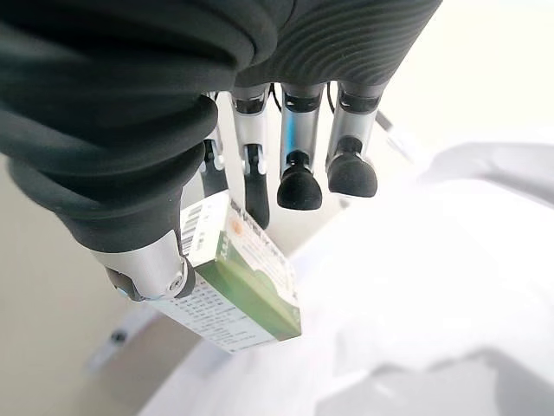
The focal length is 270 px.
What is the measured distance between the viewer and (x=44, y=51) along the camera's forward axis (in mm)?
30

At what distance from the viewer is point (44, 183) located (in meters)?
0.042

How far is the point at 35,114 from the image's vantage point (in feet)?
0.116

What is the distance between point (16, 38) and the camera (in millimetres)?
30

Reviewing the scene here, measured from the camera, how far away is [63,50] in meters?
0.030

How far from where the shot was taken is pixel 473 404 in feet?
0.538
